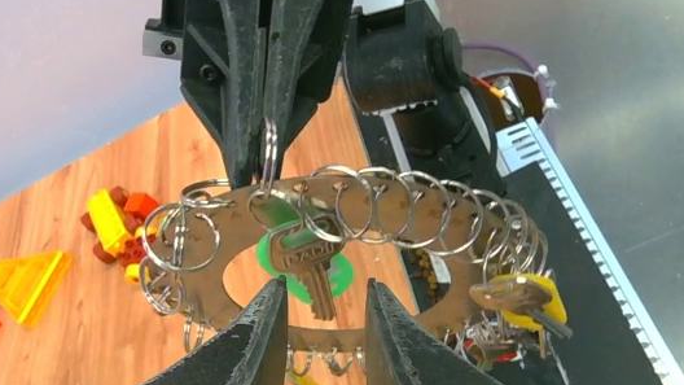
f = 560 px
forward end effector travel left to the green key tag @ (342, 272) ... 16 millimetres
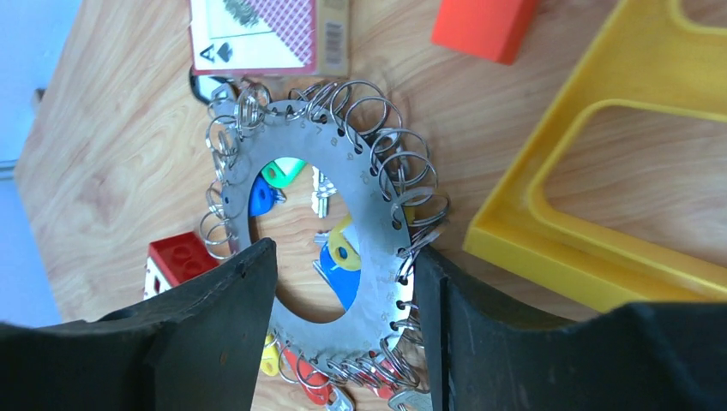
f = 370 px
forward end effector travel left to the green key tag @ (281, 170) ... 50 millimetres
